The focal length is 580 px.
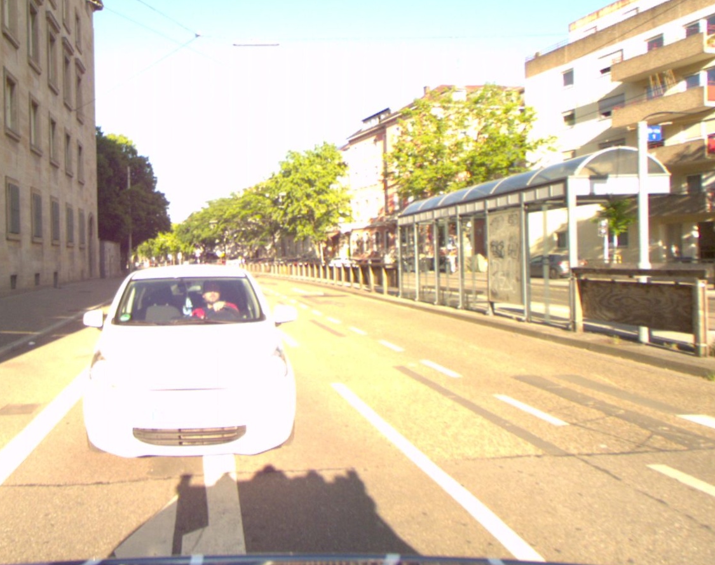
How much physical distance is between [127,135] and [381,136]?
2762 cm

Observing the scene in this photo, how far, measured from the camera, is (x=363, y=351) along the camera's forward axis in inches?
405

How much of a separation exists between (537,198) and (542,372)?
13.3ft

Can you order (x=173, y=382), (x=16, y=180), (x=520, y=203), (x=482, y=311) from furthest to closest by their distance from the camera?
(x=16, y=180), (x=482, y=311), (x=520, y=203), (x=173, y=382)

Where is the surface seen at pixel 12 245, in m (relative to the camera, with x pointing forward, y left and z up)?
(19.68, 13.28, 1.39)

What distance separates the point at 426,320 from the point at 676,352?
5522mm

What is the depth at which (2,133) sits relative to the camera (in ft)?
61.2

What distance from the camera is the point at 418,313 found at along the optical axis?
15.9m

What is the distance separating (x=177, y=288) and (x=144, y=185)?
55712 mm

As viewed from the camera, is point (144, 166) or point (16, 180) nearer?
point (16, 180)

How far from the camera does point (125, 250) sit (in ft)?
200

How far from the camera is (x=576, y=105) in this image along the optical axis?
44235 millimetres

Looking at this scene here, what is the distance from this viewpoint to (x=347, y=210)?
64408 mm

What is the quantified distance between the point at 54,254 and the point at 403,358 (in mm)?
22786

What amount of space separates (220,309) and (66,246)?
26620 millimetres

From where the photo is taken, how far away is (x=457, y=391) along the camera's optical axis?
7481 mm

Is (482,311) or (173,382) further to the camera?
(482,311)

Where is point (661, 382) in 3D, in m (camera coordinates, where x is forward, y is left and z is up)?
(8.21, -3.38, -1.17)

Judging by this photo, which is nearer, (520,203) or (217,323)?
(217,323)

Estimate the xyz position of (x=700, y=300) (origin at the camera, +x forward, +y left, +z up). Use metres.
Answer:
(8.30, -3.83, -0.19)

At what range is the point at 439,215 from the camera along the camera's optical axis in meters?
15.8

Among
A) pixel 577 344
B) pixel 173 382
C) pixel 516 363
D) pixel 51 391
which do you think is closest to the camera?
pixel 173 382

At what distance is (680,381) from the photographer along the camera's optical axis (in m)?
8.10
